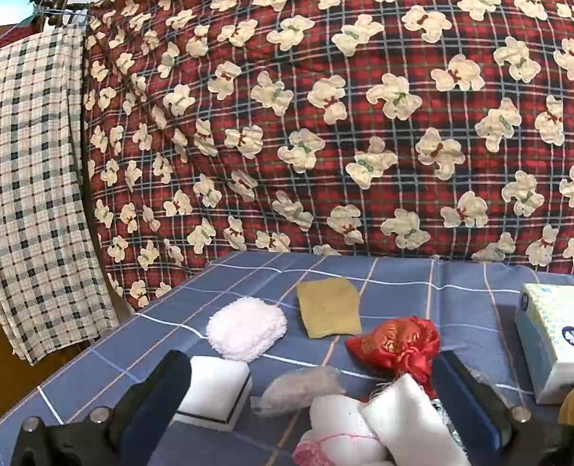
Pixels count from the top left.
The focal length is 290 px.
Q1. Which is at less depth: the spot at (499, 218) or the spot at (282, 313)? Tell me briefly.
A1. Should be the spot at (282, 313).

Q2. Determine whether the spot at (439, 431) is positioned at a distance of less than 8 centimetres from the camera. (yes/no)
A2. no

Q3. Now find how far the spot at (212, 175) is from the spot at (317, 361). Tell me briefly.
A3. 43 centimetres

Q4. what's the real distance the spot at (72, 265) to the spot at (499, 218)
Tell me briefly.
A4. Around 99 centimetres.

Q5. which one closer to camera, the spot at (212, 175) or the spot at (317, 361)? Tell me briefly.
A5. It's the spot at (317, 361).

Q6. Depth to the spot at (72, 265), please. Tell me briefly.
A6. I'd estimate 66 centimetres.

